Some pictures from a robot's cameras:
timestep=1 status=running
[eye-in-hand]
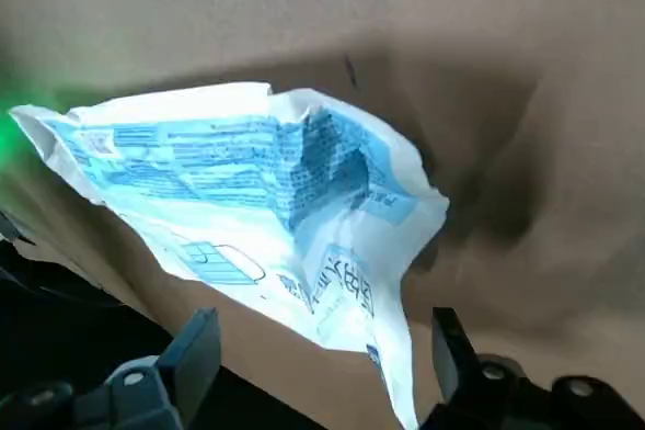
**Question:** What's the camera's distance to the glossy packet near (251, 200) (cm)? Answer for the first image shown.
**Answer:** Somewhere near 14.1 cm.

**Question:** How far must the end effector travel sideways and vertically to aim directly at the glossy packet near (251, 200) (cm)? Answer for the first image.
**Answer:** Just 2.5 cm to the left and 4.5 cm up.

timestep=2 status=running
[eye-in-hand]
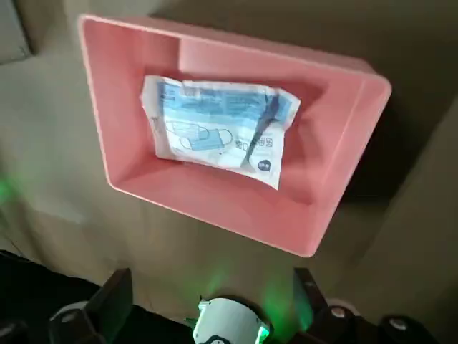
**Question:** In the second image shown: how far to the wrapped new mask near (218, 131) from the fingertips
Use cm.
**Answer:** It's 27.0 cm.

